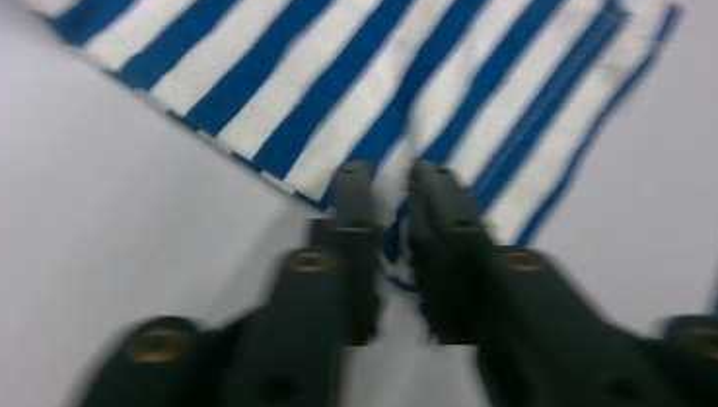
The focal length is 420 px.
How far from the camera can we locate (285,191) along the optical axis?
10.3 centimetres

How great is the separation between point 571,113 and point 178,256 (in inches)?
4.45

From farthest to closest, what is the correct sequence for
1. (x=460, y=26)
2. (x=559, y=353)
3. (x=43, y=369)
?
(x=460, y=26) → (x=43, y=369) → (x=559, y=353)

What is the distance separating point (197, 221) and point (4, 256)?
40 millimetres

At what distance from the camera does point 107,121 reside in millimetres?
100

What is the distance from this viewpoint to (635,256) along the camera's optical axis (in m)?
0.121

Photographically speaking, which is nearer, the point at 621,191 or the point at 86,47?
the point at 86,47

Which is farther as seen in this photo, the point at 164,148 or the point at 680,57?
the point at 680,57

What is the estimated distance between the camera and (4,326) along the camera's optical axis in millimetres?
88

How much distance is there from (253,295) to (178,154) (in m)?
0.038

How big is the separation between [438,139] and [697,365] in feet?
0.221

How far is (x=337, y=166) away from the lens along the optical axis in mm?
100

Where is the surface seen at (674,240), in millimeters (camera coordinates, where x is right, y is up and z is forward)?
(94, -11, 125)

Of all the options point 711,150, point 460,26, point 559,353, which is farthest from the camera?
point 711,150

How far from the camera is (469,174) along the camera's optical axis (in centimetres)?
10.5

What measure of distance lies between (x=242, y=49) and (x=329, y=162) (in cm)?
4.0

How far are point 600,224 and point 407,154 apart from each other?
63 millimetres

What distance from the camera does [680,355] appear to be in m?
0.056

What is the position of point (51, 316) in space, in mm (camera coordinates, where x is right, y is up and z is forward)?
(-66, -24, 90)

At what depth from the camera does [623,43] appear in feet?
0.438

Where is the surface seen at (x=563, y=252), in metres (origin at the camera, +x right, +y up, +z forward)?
(0.057, -0.014, 0.118)

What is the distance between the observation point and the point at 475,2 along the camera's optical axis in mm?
115

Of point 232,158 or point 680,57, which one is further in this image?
point 680,57
